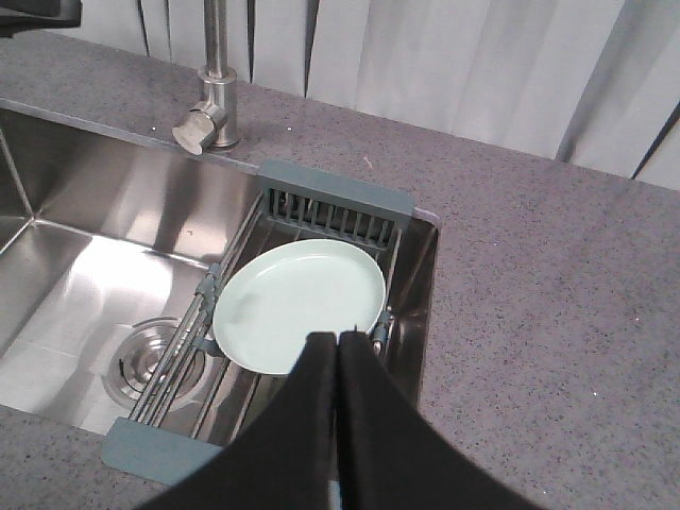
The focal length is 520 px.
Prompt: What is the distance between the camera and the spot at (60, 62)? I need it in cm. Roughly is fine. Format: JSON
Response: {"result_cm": 73}

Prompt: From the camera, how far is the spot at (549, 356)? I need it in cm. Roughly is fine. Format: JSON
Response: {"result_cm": 50}

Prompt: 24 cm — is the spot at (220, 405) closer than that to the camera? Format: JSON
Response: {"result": false}

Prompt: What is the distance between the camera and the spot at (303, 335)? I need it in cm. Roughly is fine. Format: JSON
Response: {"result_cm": 53}

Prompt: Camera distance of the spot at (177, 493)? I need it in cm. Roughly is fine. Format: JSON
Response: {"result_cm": 6}

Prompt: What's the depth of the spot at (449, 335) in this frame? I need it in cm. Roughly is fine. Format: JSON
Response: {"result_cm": 50}

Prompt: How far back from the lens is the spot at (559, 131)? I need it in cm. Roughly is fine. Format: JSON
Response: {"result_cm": 70}

